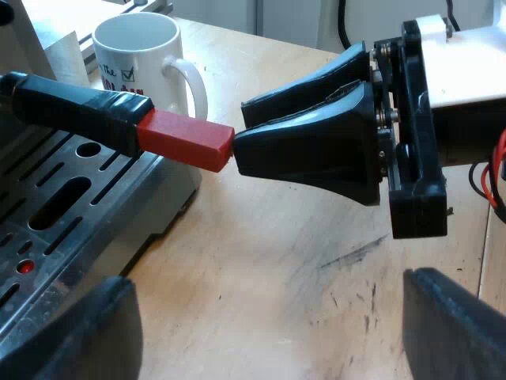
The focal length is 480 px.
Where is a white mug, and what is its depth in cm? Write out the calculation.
Position in the image: (142, 55)
Endpoints: (103, 82), (186, 60)
Span in pixels = sqrt((186 - 103)^2 + (82 - 60)^2) = 86 px
Physical span ≈ 8.3 cm
Distance = focal length * physical span / span in pixels = 480 * 8.3 / 86 = 46.3 cm
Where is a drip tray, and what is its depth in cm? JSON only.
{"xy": [71, 198], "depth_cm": 35.6}
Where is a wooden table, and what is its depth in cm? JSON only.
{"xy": [300, 261], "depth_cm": 38.2}
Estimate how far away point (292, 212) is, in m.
0.421
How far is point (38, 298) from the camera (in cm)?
28.8
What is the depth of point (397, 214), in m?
0.172
